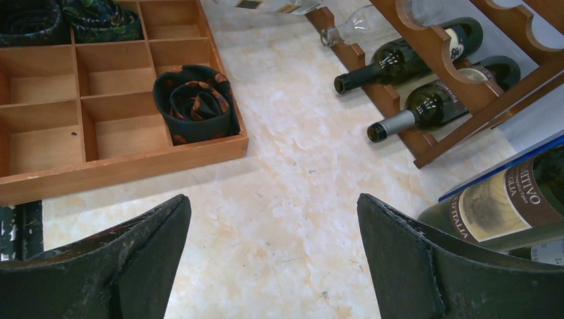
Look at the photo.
Trimming one side off the image so that the labelled bottle @ column 504, row 214 stays in, which side goes, the right or left? Left
Sliding the camera sideways to centre the labelled bottle @ column 504, row 214, which way should it move, right or left? Right
To grab the wooden tray @ column 85, row 136, should the gripper move toward the right or left side of the image? Left
If this photo were flipped top to bottom, which half would the part of the wooden tray @ column 85, row 136 appear in, right or left? Left
Pushing the wine rack @ column 492, row 104 from its right side in the image, would it travel toward the edge or the middle of the photo? The middle
